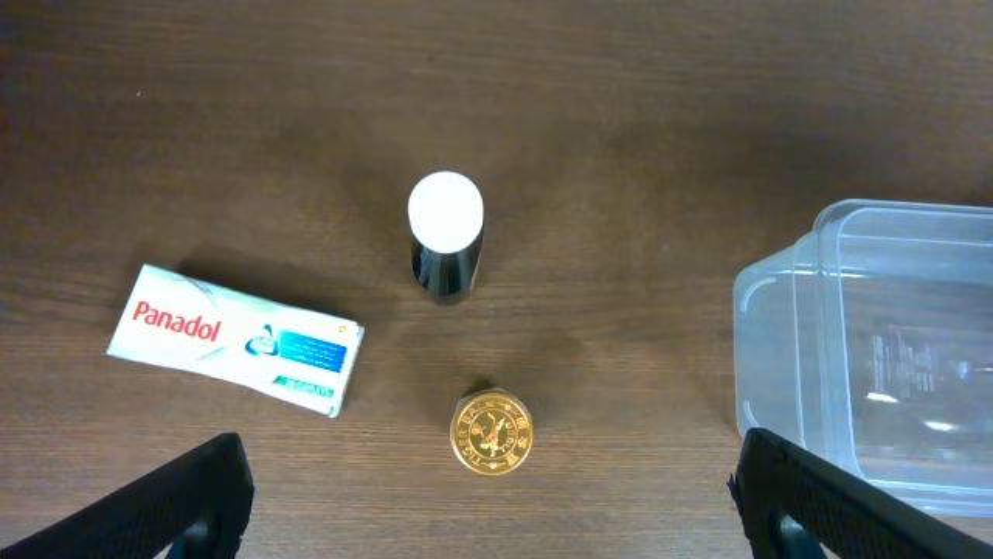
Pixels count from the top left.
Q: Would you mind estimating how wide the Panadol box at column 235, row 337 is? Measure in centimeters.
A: 4.5 centimeters
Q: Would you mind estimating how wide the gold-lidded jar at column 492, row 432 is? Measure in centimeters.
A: 4.0 centimeters
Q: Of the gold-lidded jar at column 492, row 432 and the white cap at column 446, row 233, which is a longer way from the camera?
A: The gold-lidded jar
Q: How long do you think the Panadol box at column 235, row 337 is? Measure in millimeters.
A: 122 millimeters
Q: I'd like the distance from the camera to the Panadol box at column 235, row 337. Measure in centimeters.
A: 26.0 centimeters
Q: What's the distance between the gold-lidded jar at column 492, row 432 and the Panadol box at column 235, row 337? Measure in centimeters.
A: 14.2 centimeters
